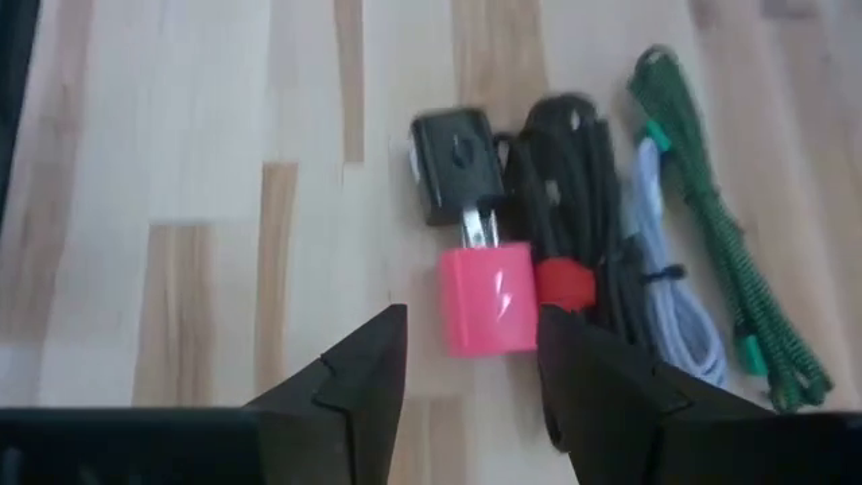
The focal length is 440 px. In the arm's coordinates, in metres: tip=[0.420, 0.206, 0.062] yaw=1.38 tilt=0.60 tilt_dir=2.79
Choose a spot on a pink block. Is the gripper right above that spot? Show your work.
Pink block: pixel (488, 299)
Spot straight below the gripper: (444, 328)
Error right in the image ≈ 0.013 m
Error up in the image ≈ 0.010 m
Image right, in the arm's axes = (cos(yaw), sin(yaw)) = (cos(1.38), sin(1.38)) = (0.190, 0.982)
Image up, in the arm's axes = (-sin(yaw), cos(yaw)) = (-0.982, 0.190)
Move = error right × image right + error up × image up = 0.013 × (0.190, 0.982) + 0.010 × (-0.982, 0.190) = (-0.007, 0.015) m
New position = tip + move = (0.420, 0.206) + (-0.007, 0.015) = (0.413, 0.221) m
Length of the move = √((-0.007)² + 0.015²) = 0.017 m
Lined up (within 0.02 m)? 0.017 < 0.02, so yes
